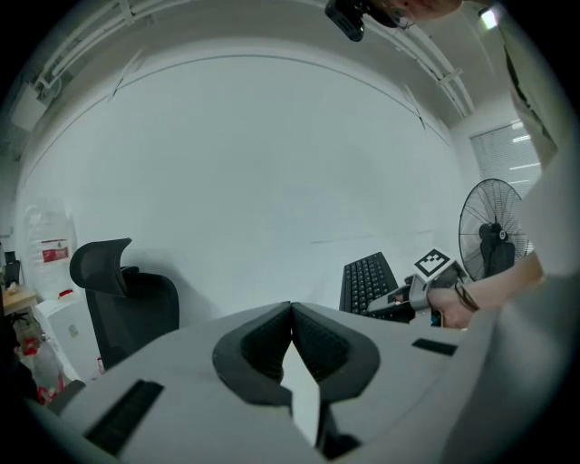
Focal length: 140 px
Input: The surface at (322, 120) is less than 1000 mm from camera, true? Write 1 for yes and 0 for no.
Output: 1
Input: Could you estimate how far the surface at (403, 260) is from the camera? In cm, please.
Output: That's 62.5 cm.
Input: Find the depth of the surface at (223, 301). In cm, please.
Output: Roughly 44.6 cm.
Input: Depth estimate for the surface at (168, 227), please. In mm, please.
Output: 393 mm from the camera.
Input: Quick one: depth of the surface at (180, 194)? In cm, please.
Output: Looks like 39.9 cm.
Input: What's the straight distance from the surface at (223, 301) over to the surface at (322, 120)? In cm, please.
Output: Just about 85.0 cm.
